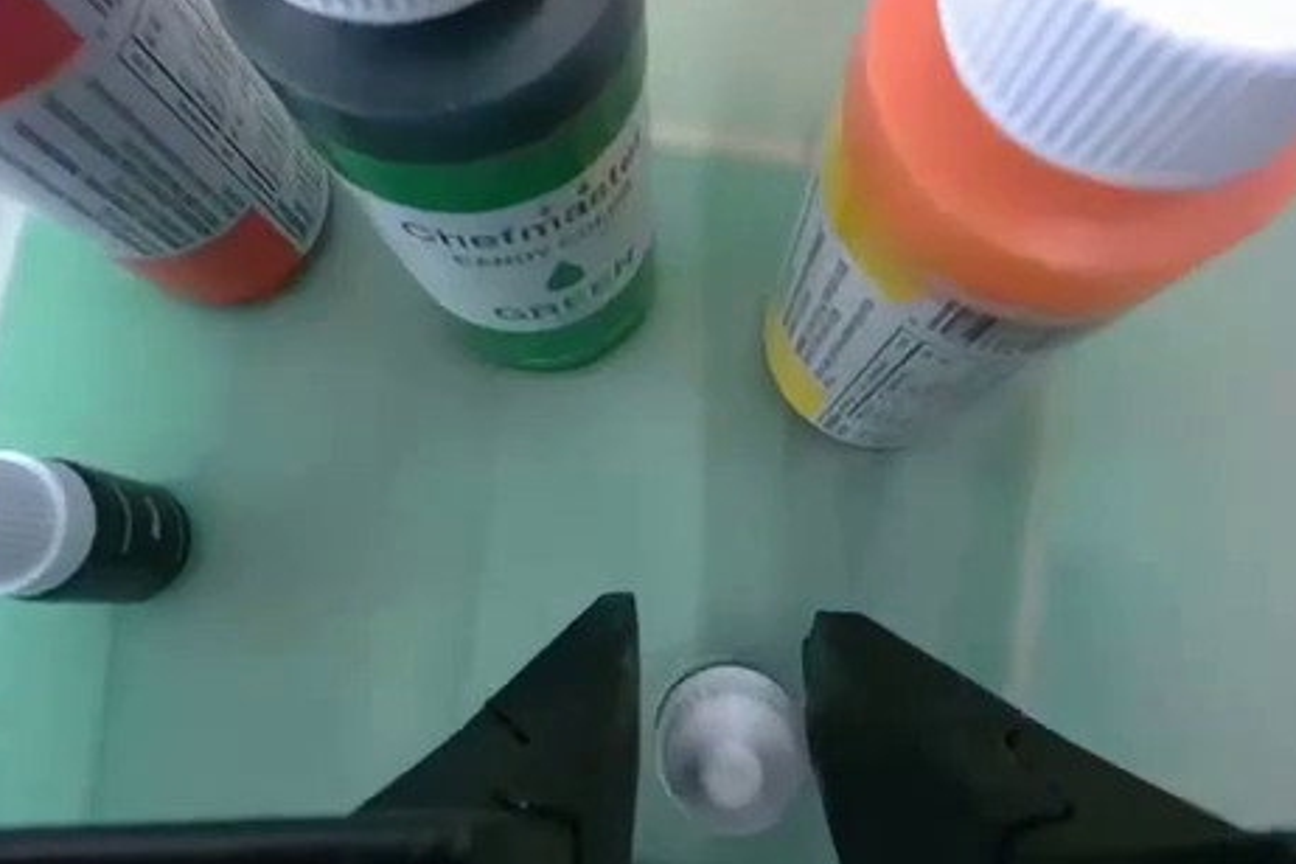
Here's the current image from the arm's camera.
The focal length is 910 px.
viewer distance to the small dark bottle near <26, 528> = 11 centimetres.
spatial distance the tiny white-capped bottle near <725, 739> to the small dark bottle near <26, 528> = 8 centimetres.
